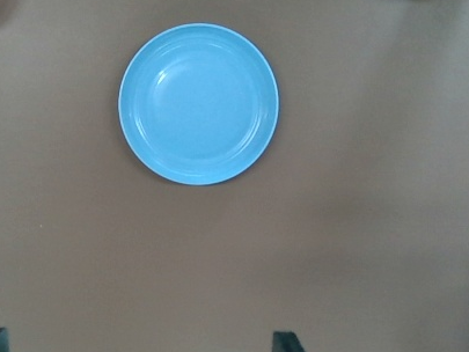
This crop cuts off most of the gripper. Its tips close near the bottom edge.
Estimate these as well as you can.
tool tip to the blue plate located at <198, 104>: 0.44 metres
